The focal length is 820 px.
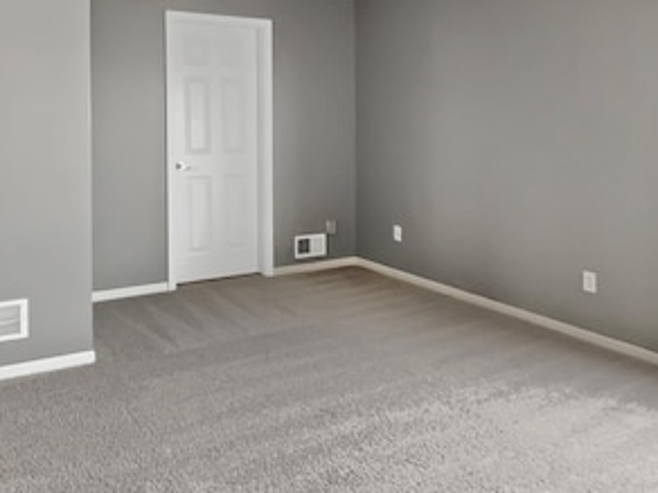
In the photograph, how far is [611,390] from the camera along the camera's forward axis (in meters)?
3.98

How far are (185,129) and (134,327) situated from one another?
1.78 metres

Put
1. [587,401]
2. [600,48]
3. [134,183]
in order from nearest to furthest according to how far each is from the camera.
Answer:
1. [587,401]
2. [600,48]
3. [134,183]

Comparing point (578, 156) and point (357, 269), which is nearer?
point (578, 156)

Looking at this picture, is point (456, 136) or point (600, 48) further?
point (456, 136)

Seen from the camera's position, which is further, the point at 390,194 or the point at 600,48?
the point at 390,194

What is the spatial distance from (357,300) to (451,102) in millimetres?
1540

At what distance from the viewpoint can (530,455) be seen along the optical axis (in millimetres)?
3193

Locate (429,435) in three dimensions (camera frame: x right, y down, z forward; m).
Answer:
(0.41, 0.79, 3.39)

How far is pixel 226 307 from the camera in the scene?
555 cm

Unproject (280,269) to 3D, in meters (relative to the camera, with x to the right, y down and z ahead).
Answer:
(-0.40, 0.19, 6.65)

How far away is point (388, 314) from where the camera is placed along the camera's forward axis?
5443 mm

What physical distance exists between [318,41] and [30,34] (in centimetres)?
307

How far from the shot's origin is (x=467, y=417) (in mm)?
3601

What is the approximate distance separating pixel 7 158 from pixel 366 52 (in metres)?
3.53

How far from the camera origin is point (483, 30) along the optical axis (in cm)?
552

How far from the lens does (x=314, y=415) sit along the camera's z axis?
3.61 m

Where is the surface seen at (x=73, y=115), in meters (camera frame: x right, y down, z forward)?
(-1.30, -0.66, 4.15)

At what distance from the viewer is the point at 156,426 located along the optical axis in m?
3.44

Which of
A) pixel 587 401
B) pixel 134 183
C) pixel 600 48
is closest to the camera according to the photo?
pixel 587 401

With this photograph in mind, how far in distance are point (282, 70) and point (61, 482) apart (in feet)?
14.0

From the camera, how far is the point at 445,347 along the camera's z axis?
4.69 metres

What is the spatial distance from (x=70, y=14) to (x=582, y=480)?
10.4ft
